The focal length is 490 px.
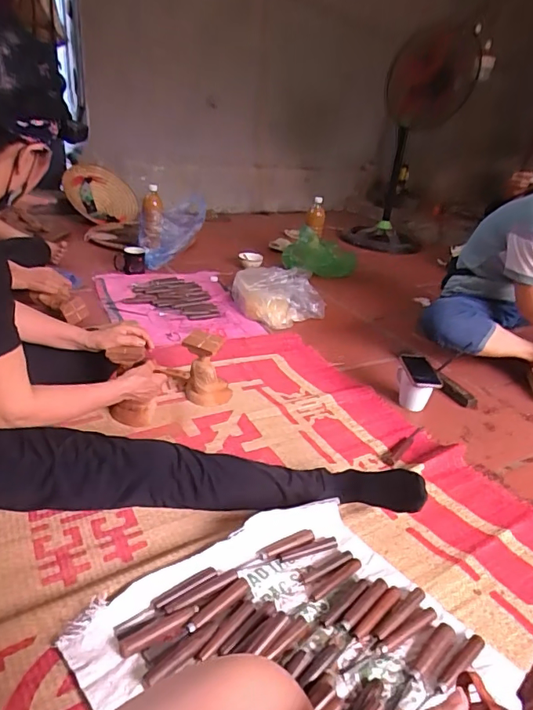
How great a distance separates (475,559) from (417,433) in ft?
1.206

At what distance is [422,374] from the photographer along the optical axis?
1.331 m

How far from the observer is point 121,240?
2.246 meters

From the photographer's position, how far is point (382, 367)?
152.0 centimetres

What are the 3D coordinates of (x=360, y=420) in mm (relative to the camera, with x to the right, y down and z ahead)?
(239, 166, 1246)

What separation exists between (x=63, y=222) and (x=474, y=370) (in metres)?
1.902

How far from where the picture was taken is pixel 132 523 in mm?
875

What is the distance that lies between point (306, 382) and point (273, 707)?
1074mm

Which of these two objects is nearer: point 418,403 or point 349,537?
point 349,537

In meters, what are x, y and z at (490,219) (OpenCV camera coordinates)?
(0.703, -0.425, 1.545)

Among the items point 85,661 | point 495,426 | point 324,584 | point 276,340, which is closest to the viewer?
point 85,661

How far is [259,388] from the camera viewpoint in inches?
51.89

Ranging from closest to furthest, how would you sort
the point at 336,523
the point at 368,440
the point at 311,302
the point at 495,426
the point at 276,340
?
1. the point at 336,523
2. the point at 368,440
3. the point at 495,426
4. the point at 276,340
5. the point at 311,302

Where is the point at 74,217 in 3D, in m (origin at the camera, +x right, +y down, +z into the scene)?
(-0.925, -0.661, 2.364)

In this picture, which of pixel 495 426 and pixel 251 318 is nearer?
pixel 495 426

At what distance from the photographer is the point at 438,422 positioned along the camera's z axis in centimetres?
128.6

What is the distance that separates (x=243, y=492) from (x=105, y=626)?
0.309m

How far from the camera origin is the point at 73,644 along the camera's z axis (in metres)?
0.665

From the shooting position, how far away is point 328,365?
148.2 cm

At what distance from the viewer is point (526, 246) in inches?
54.57

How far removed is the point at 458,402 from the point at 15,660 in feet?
3.761

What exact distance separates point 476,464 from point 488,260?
0.736 metres

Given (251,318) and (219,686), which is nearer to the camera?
(219,686)
